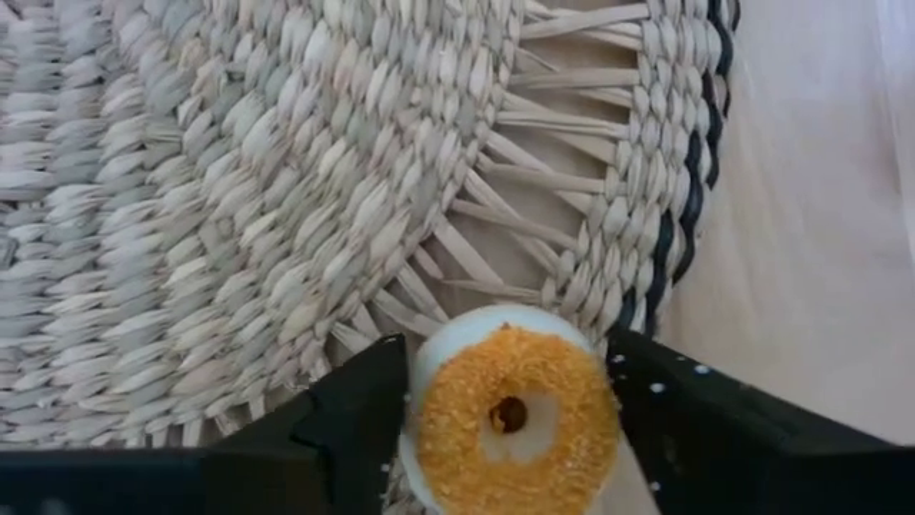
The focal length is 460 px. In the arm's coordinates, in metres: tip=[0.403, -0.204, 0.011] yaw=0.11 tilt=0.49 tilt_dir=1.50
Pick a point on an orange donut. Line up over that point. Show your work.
Orange donut: at (511, 415)
Spot straight below the gripper: (504, 343)
Error right in the picture ≈ -0.001 m
Error up in the picture ≈ -0.014 m
Picture right, in the arm's axes = (cos(yaw), sin(yaw)) = (cos(0.11), sin(0.11)) = (0.994, 0.110)
Picture up, in the arm's axes = (-sin(yaw), cos(yaw)) = (-0.110, 0.994)
Move = error right · picture right + error up · picture up = -0.001 · (0.994, 0.110) + (-0.014) · (-0.110, 0.994) = (0.001, -0.014) m
New position = tip + move = (0.403, -0.204) + (0.001, -0.014) = (0.404, -0.218) m
Distance to move = √(0.001² + (-0.014)²) = 0.014 m
Lined up already (within 0.02 m)? 0.014 < 0.02, so yes
